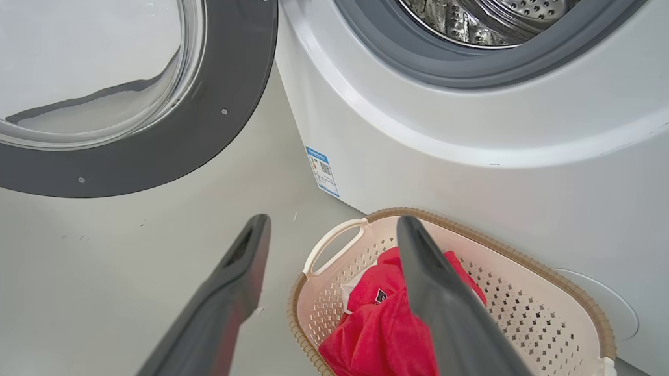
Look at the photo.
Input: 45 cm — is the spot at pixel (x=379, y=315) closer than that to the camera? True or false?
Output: true
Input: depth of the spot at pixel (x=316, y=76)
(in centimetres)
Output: Approximately 45.0 cm.
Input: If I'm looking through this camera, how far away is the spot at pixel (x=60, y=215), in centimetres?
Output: Around 87.2 cm.
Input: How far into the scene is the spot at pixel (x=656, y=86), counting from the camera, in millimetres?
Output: Maybe 208 mm.
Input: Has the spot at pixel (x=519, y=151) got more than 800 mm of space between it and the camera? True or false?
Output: false
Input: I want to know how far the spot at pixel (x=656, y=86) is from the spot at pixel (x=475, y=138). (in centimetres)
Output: approx 14.9 cm
